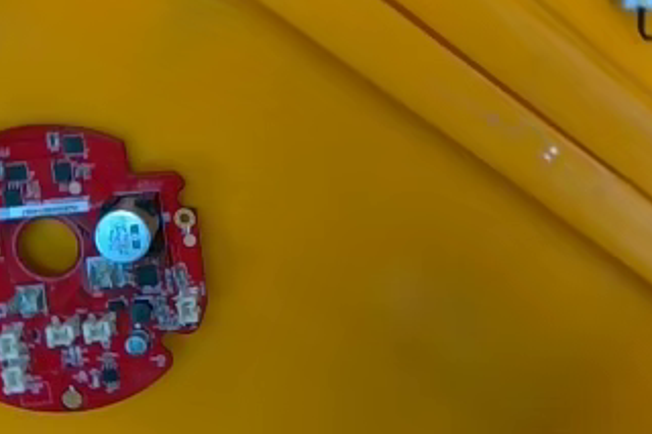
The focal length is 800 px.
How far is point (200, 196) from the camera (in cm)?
24.5
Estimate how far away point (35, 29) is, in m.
0.227
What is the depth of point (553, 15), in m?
0.229
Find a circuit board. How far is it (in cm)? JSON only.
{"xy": [49, 292], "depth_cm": 24.2}
